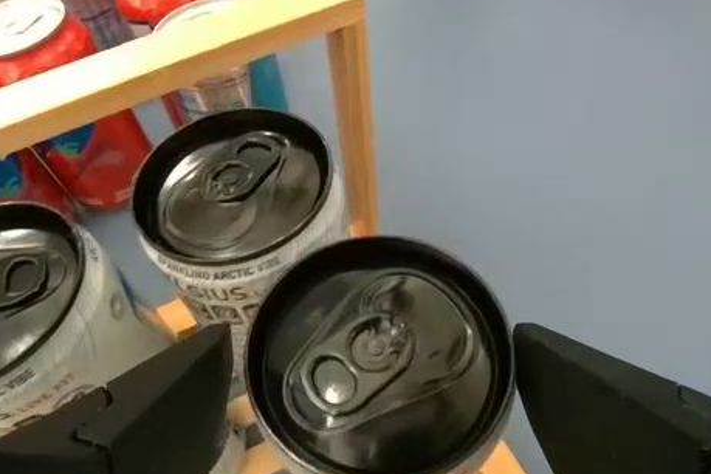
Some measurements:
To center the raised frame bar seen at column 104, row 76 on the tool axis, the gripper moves 7.6 cm left and 5.6 cm up.
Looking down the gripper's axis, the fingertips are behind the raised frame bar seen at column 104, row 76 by 6.1 cm.
